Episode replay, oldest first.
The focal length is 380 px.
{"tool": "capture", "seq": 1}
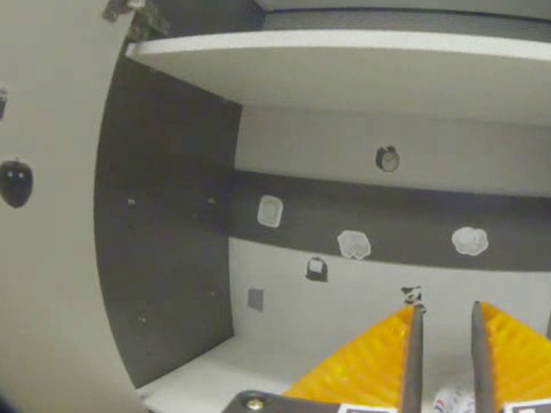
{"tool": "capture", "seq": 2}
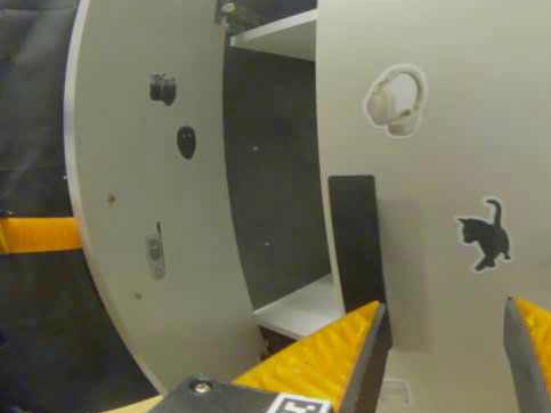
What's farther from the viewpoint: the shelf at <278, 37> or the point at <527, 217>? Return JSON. {"result": "shelf at <278, 37>"}
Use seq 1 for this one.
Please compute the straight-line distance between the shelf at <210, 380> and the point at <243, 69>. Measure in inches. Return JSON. {"result_in": 18}
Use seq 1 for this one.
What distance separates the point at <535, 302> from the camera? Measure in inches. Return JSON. {"result_in": 15}
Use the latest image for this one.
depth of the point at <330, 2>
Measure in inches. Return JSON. {"result_in": 12}
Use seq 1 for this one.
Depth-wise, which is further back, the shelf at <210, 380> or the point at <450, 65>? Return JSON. {"result": "shelf at <210, 380>"}
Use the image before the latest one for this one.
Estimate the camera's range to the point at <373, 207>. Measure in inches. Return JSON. {"result_in": 18}
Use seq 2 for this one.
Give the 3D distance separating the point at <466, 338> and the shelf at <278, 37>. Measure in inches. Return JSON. {"result_in": 18}
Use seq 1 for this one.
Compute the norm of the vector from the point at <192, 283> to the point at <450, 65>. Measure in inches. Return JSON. {"result_in": 17}
